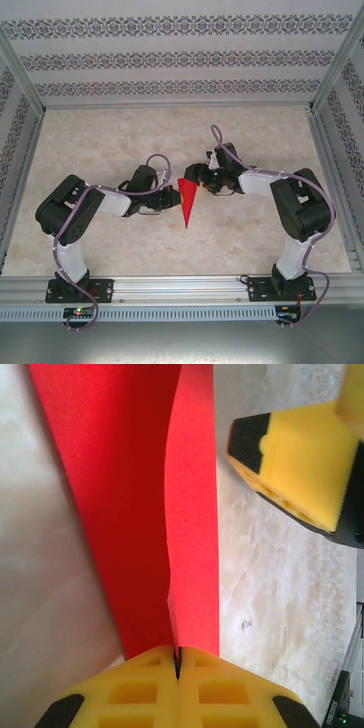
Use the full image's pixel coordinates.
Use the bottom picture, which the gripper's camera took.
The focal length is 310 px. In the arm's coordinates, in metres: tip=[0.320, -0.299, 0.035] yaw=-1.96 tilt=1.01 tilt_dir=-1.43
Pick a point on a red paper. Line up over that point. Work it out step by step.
Red paper: pixel (128, 503)
Spot straight below the gripper: (146, 654)
Gap right in the picture: about -0.013 m
Gap up in the picture: about 0.049 m
Picture right, in the arm's axes = (cos(yaw), sin(yaw)) = (cos(-1.96), sin(-1.96)) = (-0.379, -0.925)
Picture up, in the arm's axes = (-sin(yaw), cos(yaw)) = (0.925, -0.379)
Move = gap right * picture right + gap up * picture up = -0.013 * (-0.379, -0.925) + 0.049 * (0.925, -0.379) = (0.050, -0.007) m
Goal = tip + move = (0.320, -0.299) + (0.050, -0.007) = (0.370, -0.306) m
Distance to move = sqrt(0.050^2 + (-0.007)^2) = 0.050 m
Already lined up (within 0.02 m)? 0.050 >= 0.02, so no
